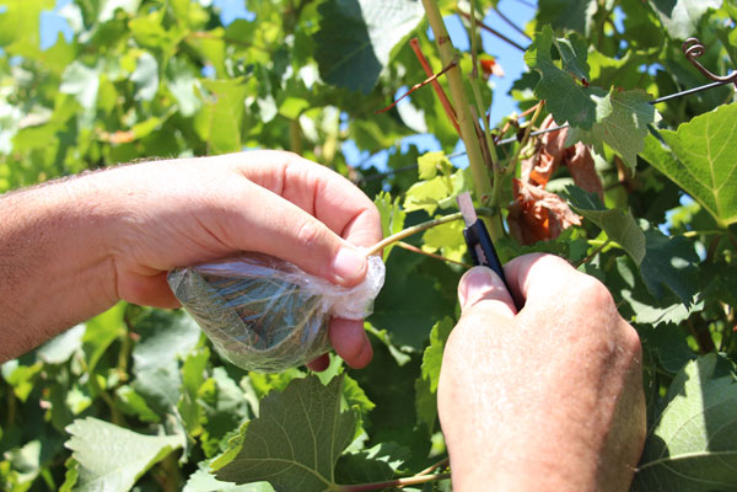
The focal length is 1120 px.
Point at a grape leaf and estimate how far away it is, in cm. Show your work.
Position in the image: (292, 438)
Endpoints: (226, 481), (339, 406)
Span in the image = √((339 − 226)² + (481 − 406)²) = 136 px
Actual span ≈ 8.5 cm
Distance from the camera = focal length × actual span / span in the image = 1120 × 8.5 / 136 = 70.0 cm
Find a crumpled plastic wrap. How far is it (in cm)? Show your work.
Position in the image: (269, 308)
Endpoints: (183, 305), (370, 310)
Span in the image = √((370 − 183)² + (310 − 305)²) = 187 px
Actual span ≈ 11.3 cm
Distance from the camera = focal length × actual span / span in the image = 1120 × 11.3 / 187 = 67.7 cm
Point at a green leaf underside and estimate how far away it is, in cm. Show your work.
Position in the image: (590, 101)
Endpoints: (531, 44), (641, 149)
Span in the image = √((641 − 531)² + (149 − 44)²) = 152 px
Actual span ≈ 8.8 cm
Distance from the camera = focal length × actual span / span in the image = 1120 × 8.8 / 152 = 64.8 cm
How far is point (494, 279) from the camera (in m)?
0.648
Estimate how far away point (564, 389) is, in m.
0.560
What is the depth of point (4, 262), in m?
0.745
